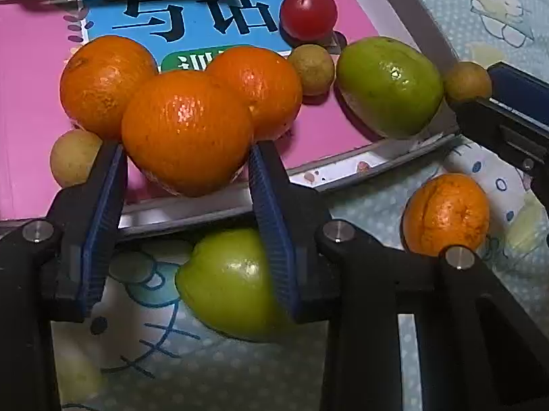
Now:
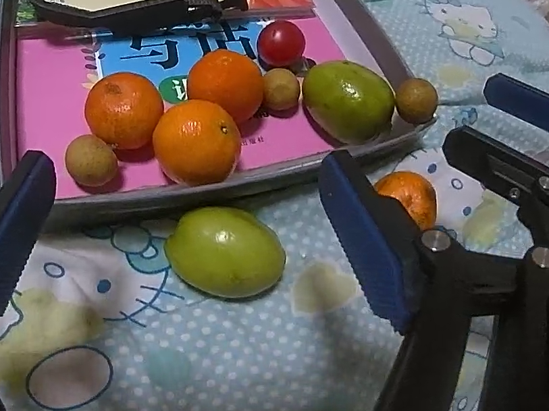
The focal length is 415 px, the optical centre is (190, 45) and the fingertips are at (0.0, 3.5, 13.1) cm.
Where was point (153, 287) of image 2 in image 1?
[161, 324]
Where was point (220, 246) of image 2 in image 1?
[244, 274]
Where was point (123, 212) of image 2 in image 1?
[122, 239]
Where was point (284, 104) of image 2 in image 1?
[317, 90]
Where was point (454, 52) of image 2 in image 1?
[487, 31]
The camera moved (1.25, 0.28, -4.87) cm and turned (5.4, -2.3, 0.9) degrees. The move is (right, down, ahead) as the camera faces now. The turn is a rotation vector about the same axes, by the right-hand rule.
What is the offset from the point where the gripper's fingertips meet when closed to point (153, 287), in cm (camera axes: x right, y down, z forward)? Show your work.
Match in image 1: (161, 324)
Lens distortion: too large to triangulate
Depth by eye ≈ 16.0 cm
Right of the camera ≈ -1.6 cm
Down from the camera ≈ 10.7 cm
Offset = (right, down, depth) − fingertips = (-1.6, 10.7, 16.0) − (0.0, 3.5, 13.1) = (-1.6, 7.2, 2.9) cm
Between the fingers? no
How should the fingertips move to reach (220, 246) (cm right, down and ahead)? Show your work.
Match in image 1: (244, 274)
Lens distortion: too large to triangulate
Depth by eye ≈ 15.1 cm
Right of the camera ≈ 1.2 cm
Down from the camera ≈ 8.0 cm
Offset = (right, down, depth) − fingertips = (1.2, 8.0, 15.1) − (0.0, 3.5, 13.1) = (1.2, 4.5, 2.0) cm
Between the fingers? no
